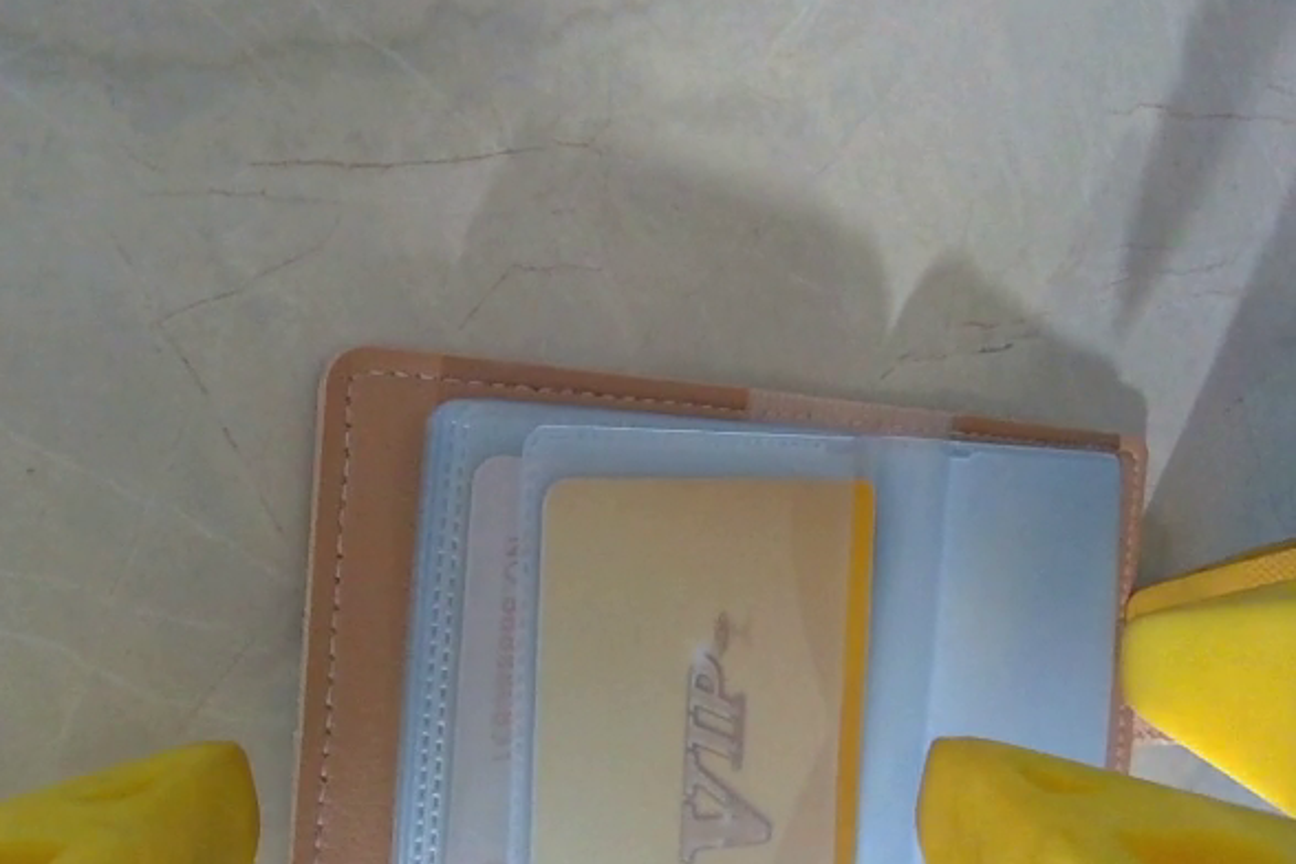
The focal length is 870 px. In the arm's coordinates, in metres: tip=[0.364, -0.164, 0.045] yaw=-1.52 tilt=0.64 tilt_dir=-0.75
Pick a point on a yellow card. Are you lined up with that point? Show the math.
Yellow card: pixel (702, 679)
Where the gripper would land if it went straight down: (519, 740)
Gap right in the picture ≈ 0.025 m
Gap up in the picture ≈ 0.006 m
Picture right, in the arm's axes = (cos(yaw), sin(yaw)) = (cos(-1.52), sin(-1.52)) = (0.051, -0.999)
Picture up, in the arm's axes = (-sin(yaw), cos(yaw)) = (0.999, 0.051)
Move = gap right * picture right + gap up * picture up = 0.025 * (0.051, -0.999) + 0.006 * (0.999, 0.051) = (0.007, -0.025) m
Target = tip + move = (0.364, -0.164) + (0.007, -0.025) = (0.371, -0.189) m
Distance to move = sqrt(0.007^2 + (-0.025)^2) = 0.026 m
Lined up (within 0.02 m)? 0.026 >= 0.02, so no
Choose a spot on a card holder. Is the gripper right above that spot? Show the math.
Card holder: pixel (355, 591)
Where the gripper would land if it went straight down: (519, 740)
Gap right in the picture ≈ -0.019 m
Gap up in the picture ≈ 0.020 m
Picture right, in the arm's axes = (cos(yaw), sin(yaw)) = (cos(-1.52), sin(-1.52)) = (0.051, -0.999)
Picture up, in the arm's axes = (-sin(yaw), cos(yaw)) = (0.999, 0.051)
Move = gap right * picture right + gap up * picture up = -0.019 * (0.051, -0.999) + 0.020 * (0.999, 0.051) = (0.019, 0.020) m
Target = tip + move = (0.364, -0.164) + (0.019, 0.020) = (0.383, -0.144) m
Distance to move = sqrt(0.019^2 + 0.020^2) = 0.028 m
Lined up (within 0.02 m)? 0.028 >= 0.02, so no
